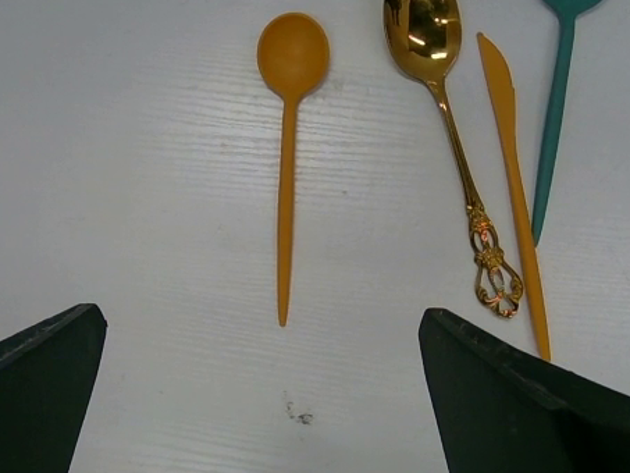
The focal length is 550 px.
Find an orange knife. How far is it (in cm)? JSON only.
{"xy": [501, 88], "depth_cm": 30.5}
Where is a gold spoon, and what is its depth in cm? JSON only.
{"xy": [420, 11], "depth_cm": 28.9}
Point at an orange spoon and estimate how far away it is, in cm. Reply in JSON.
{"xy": [294, 49], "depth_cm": 30.5}
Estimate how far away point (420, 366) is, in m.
0.301
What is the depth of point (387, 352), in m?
0.303
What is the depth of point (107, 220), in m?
0.324
